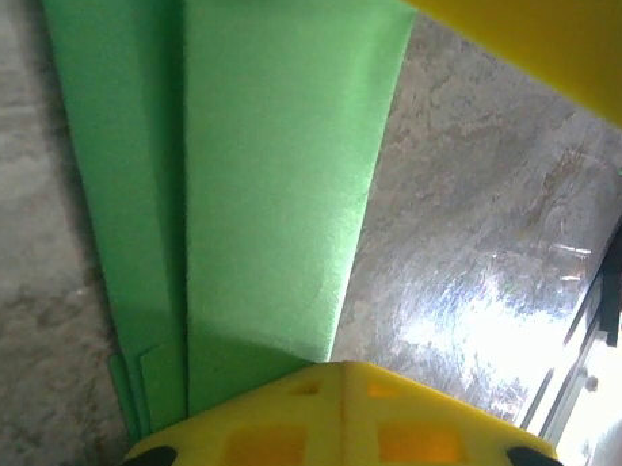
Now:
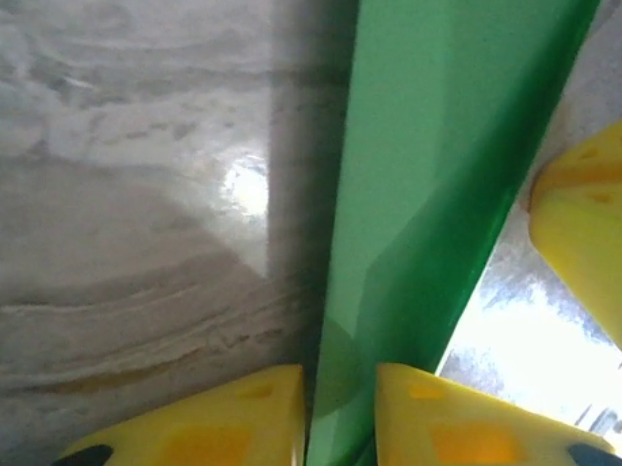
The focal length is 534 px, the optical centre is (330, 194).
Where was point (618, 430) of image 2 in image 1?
[591, 387]
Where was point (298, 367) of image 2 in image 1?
on the gripper
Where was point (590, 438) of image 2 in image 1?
on the gripper
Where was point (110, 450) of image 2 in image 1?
on the gripper
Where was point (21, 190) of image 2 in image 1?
out of view
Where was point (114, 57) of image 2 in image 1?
out of view
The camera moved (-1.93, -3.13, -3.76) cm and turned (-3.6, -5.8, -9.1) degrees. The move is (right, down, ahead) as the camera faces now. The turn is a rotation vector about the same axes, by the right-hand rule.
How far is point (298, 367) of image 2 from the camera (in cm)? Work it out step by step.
Match in image 1: it moves with the camera, so can't triangulate
Estimated depth ≈ 8.6 cm
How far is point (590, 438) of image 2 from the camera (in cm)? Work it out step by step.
Match in image 1: it moves with the camera, so can't triangulate
Estimated depth ≈ 6.5 cm
